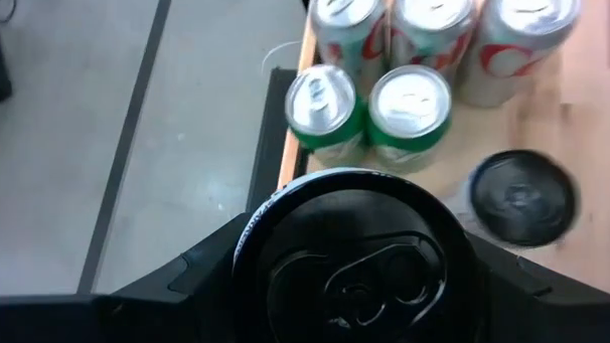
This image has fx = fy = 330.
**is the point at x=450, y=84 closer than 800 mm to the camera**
yes

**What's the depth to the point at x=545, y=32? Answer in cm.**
around 22 cm

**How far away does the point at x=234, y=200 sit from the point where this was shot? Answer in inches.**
around 53 in

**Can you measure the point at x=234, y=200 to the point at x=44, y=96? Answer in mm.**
around 1219 mm

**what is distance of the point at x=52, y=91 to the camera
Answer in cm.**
around 168 cm

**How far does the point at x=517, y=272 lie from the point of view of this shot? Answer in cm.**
around 7 cm

